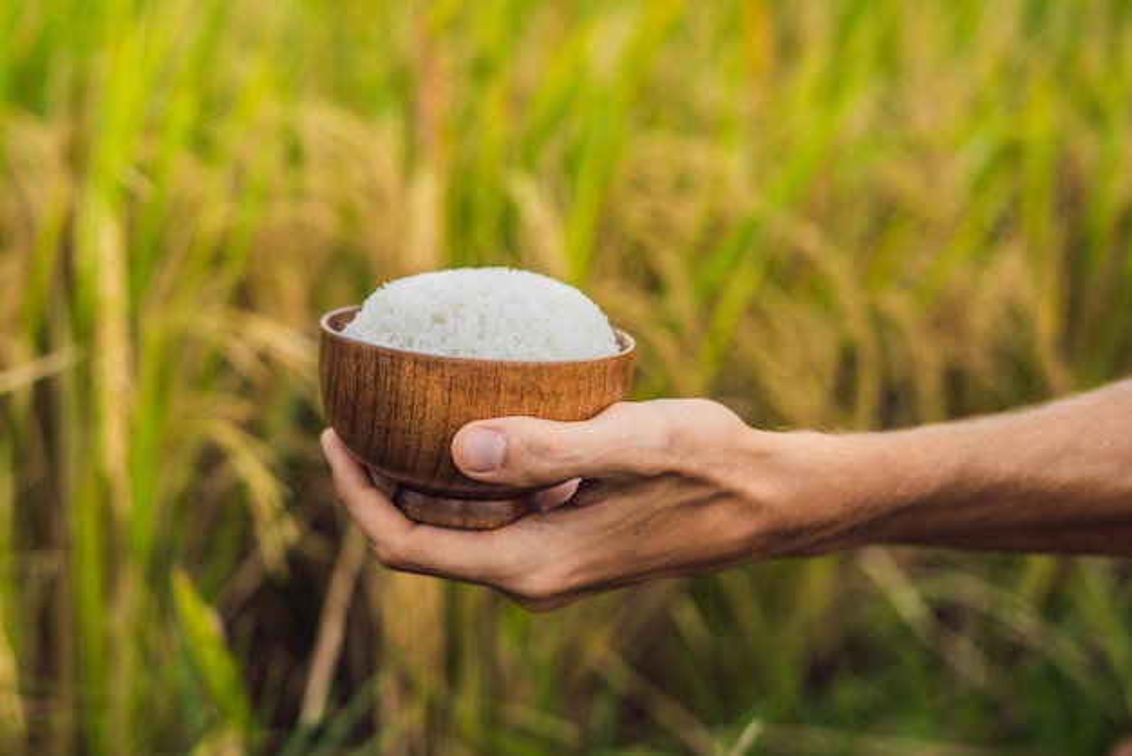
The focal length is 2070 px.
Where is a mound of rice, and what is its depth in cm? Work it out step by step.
Position in the image: (483, 315)
Edge pixels: (360, 311), (606, 322)
Span in pixels = √((606 - 360)² + (322 - 311)²) = 246 px
Physical span ≈ 8.9 cm
Distance from the camera = focal length · physical span / span in pixels = 2070 · 8.9 / 246 = 74.9 cm
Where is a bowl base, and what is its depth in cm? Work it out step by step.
Position in the image: (458, 510)
Edge pixels: (393, 501), (523, 514)
Span in pixels = √((523 - 393)² + (514 - 501)²) = 131 px
Physical span ≈ 4.9 cm
Distance from the camera = focal length · physical span / span in pixels = 2070 · 4.9 / 131 = 77.4 cm
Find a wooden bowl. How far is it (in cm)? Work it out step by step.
Position in the image: (445, 400)
Edge pixels: (330, 415), (626, 393)
Span in pixels = √((626 - 330)² + (415 - 393)²) = 297 px
Physical span ≈ 10.5 cm
Distance from the camera = focal length · physical span / span in pixels = 2070 · 10.5 / 297 = 73.2 cm
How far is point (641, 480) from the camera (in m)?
0.762
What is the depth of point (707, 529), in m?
0.797
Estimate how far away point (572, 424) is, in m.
0.728
